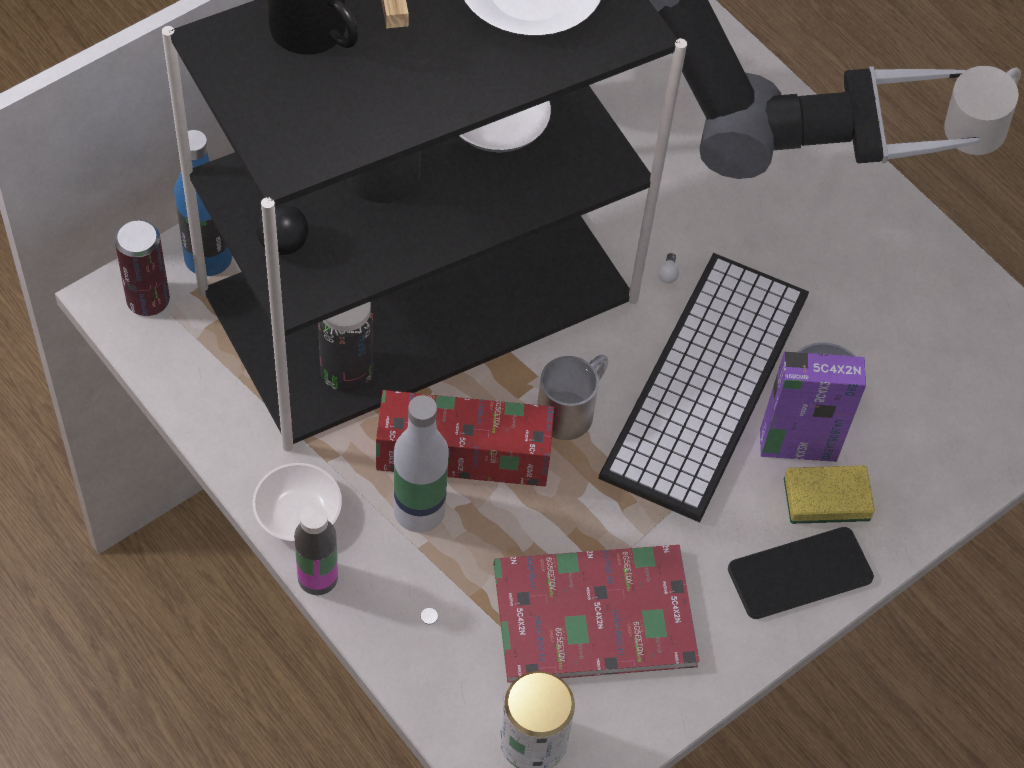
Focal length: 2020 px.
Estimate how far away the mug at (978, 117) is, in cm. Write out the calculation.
True size ~ 10.6 cm
Endpoints: (970, 153), (992, 67)
Size in pixels = sqrt((992 - 970)**2 + (153 - 67)**2) = 89 px
Distance = focal length * true size / size in pixels = 2020 * 10.6 / 89 = 240.6 cm
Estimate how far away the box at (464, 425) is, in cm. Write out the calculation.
True size ~ 9.4 cm
Endpoints: (460, 477), (467, 398)
Size in pixels = sqrt((467 - 460)**2 + (477 - 398)**2) = 79 px
Distance = focal length * true size / size in pixels = 2020 * 9.4 / 79 = 240.4 cm
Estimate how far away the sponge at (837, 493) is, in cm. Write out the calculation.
True size ~ 10.0 cm
Endpoints: (786, 495), (871, 493)
Size in pixels = sqrt((871 - 786)**2 + (495 - 493)**2) = 85 px
Distance = focal length * true size / size in pixels = 2020 * 10.0 / 85 = 237.6 cm
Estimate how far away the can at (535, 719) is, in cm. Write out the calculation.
True size ~ 7.2 cm
Endpoints: (503, 715), (571, 725)
Size in pixels = sqrt((571 - 503)**2 + (725 - 715)**2) = 69 px
Distance = focal length * true size / size in pixels = 2020 * 7.2 / 69 = 210.8 cm
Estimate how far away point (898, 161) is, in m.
3.681
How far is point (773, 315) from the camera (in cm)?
250.0
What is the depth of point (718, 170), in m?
2.492
